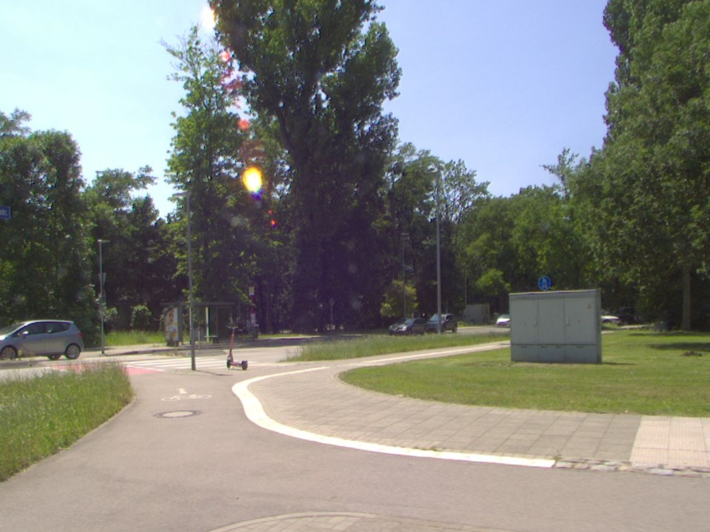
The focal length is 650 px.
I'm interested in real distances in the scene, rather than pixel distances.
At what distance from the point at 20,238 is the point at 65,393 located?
30.1 metres

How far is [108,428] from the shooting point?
846 centimetres

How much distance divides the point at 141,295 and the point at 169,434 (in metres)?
49.0

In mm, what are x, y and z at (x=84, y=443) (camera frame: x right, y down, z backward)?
(-3227, 2030, -7389)

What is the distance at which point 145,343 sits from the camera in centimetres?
3804

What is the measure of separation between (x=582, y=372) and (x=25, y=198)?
33181mm

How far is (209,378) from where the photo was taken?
15674 mm

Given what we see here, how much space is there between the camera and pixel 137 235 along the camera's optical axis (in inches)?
2244

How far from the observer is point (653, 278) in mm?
25736

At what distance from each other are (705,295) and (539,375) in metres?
38.2

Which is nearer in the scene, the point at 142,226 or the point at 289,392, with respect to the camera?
the point at 289,392

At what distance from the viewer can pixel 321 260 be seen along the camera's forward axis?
199 ft

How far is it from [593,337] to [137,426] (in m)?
10.9

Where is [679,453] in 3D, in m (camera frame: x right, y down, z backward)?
(3.00, 1.68, -6.21)

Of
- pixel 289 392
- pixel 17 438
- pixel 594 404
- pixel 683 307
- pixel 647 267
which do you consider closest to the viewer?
pixel 17 438

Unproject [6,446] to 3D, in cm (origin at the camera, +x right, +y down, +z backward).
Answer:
(-339, 168, -597)

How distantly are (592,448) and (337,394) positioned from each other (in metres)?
5.38

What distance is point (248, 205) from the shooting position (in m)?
45.8

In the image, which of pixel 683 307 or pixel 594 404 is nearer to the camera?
pixel 594 404

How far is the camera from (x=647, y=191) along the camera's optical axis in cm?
2432

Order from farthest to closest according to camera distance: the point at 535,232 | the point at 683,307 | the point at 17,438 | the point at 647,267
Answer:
the point at 535,232 > the point at 683,307 > the point at 647,267 > the point at 17,438

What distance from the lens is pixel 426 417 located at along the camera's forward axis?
334 inches

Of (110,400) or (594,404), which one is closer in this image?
(594,404)
